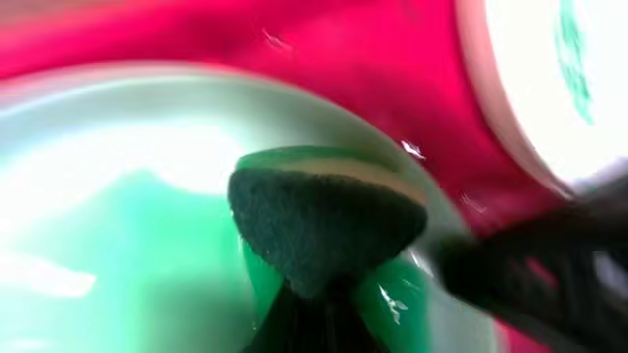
Tell me the distance from the viewpoint to the point at (147, 88).
approximately 3.2 inches
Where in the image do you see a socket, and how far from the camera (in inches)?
not found
Tell me the distance between the camera and the dark green sponge at pixel (324, 221).
approximately 3.1 inches
How far off is the point at (343, 297) from whoever took this picture?
approximately 3.0 inches
